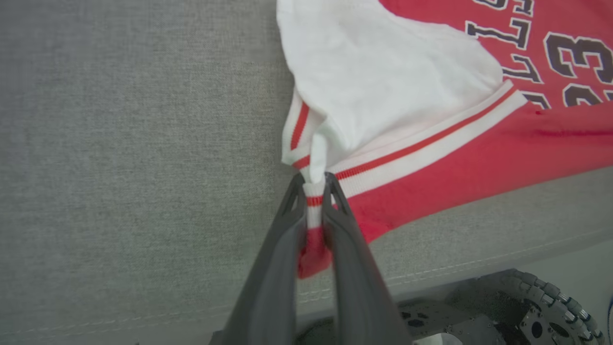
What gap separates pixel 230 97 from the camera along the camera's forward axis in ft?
0.424

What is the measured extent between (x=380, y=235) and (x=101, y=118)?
0.167 metres

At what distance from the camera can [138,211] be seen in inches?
4.64

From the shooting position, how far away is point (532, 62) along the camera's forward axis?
0.176 meters

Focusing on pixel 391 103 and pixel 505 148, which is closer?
pixel 391 103

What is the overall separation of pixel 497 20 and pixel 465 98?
3.64 inches

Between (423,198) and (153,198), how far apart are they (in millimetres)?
153

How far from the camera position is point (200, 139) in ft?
0.410

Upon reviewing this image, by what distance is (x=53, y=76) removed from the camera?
115mm

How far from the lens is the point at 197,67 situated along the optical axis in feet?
0.420

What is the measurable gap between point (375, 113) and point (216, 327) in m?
0.143

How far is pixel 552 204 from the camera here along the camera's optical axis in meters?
0.164

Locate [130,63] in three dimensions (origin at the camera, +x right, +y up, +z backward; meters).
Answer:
(-0.095, 0.055, -0.122)

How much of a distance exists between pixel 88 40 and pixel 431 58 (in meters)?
0.196

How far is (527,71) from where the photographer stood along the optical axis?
17.2cm

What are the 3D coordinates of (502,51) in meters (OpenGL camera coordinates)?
(0.149, 0.087, -0.171)

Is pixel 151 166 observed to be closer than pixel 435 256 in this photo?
Yes

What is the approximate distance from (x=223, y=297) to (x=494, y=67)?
0.727 feet

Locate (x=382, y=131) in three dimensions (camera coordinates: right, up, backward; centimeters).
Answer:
(4.2, 1.9, -12.8)

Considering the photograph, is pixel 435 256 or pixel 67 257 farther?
pixel 435 256

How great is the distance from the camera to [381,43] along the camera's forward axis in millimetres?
137
